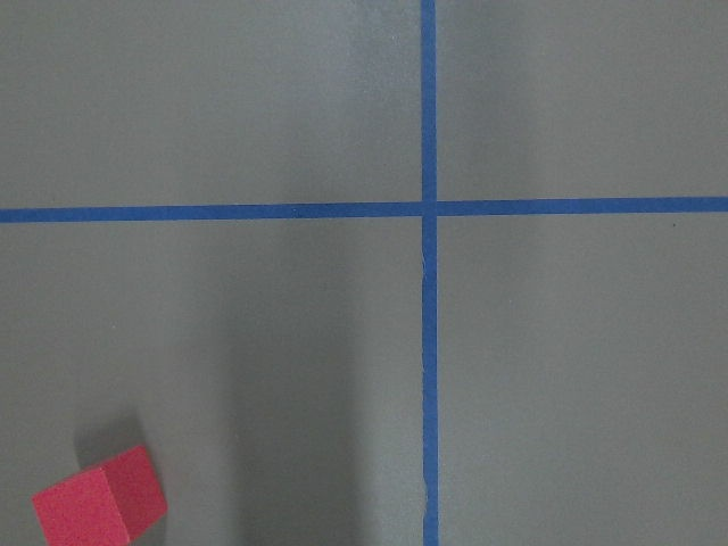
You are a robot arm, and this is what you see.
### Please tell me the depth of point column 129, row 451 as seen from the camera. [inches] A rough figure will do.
Around 14 inches.

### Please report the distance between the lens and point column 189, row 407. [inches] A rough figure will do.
Around 15 inches.

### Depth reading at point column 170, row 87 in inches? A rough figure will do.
Around 15 inches.

